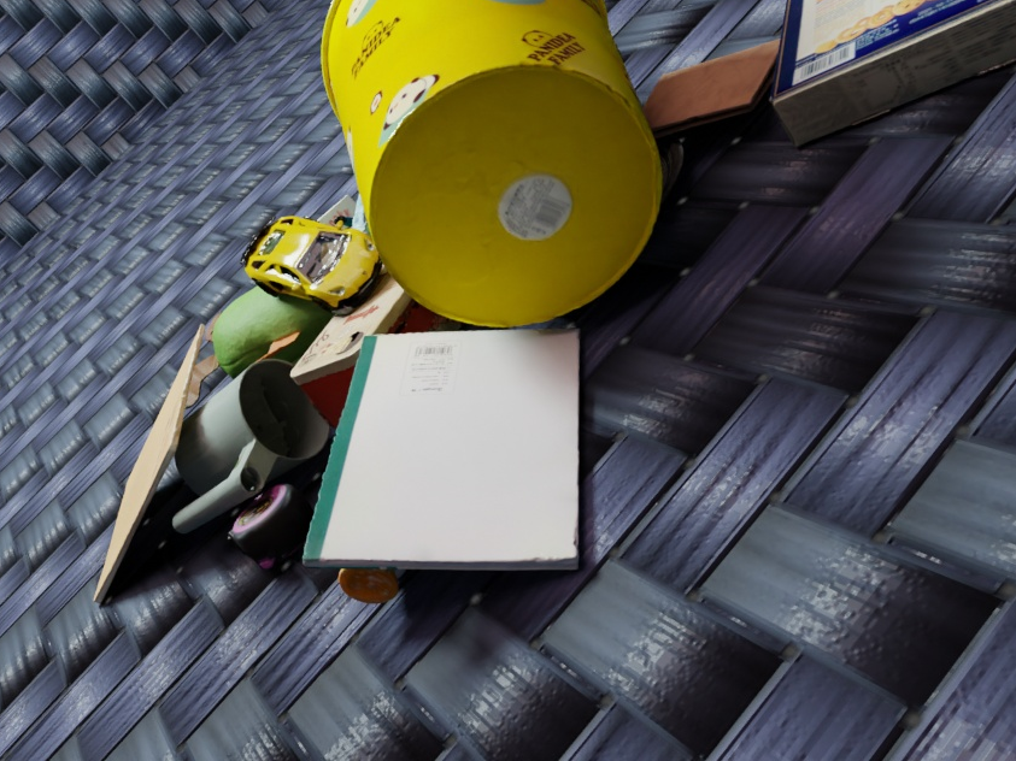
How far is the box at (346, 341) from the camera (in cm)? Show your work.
Endpoints: (322, 417), (447, 318)
True size ~ 12.2 cm
Size in pixels = sqrt((447 - 322)**2 + (417 - 318)**2) = 159 px
Focal length ~ 1110 px
Depth = focal length * true size / size in pixels = 1110 * 12.2 / 159 = 85.2 cm
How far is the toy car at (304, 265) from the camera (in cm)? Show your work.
Endpoints: (247, 247), (375, 284)
True size ~ 10.7 cm
Size in pixels = sqrt((375 - 247)**2 + (284 - 247)**2) = 133 px
Depth = focal length * true size / size in pixels = 1110 * 10.7 / 133 = 89.3 cm
